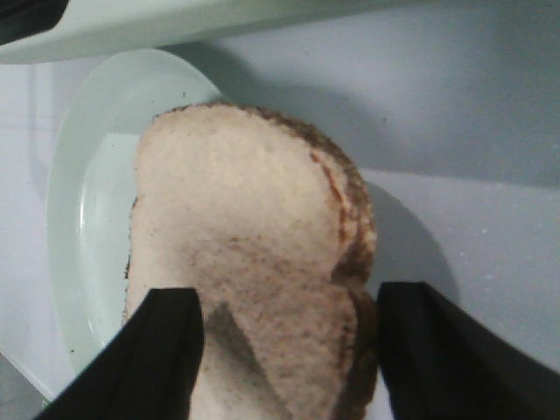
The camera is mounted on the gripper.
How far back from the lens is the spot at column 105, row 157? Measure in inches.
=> 9.3 inches
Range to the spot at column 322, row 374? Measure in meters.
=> 0.104 meters
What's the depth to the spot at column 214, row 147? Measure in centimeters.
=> 12.4 centimeters
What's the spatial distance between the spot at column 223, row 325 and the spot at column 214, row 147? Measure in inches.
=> 2.0 inches
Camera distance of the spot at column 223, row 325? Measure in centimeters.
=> 12.5 centimeters
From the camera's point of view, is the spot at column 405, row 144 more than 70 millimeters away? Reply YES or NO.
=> YES
